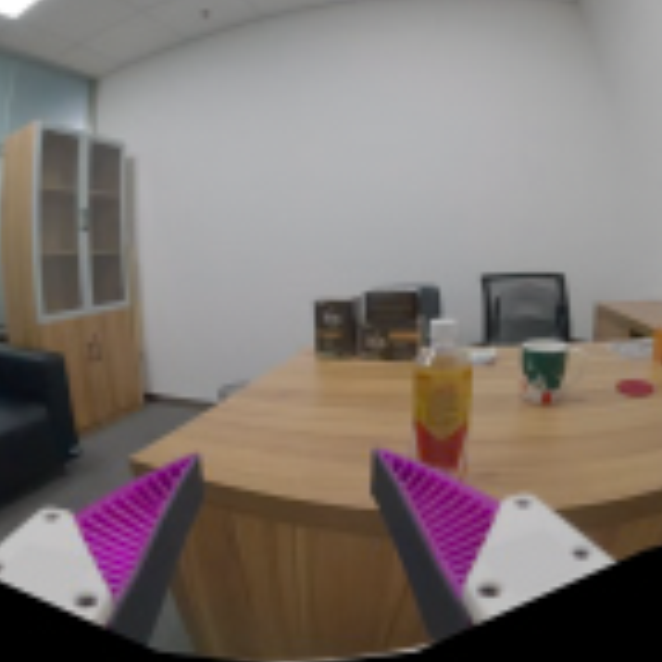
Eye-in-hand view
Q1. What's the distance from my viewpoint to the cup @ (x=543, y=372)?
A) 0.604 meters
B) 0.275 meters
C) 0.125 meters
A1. A) 0.604 meters

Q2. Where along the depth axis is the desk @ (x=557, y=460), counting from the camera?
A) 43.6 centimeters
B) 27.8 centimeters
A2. A) 43.6 centimeters

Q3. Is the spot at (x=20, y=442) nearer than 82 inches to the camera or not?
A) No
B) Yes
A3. B) Yes

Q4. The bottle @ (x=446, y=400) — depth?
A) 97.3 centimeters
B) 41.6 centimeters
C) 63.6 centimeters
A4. B) 41.6 centimeters

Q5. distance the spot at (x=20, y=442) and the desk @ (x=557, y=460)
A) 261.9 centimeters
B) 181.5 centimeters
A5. B) 181.5 centimeters

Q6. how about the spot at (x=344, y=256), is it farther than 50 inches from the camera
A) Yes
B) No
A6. A) Yes

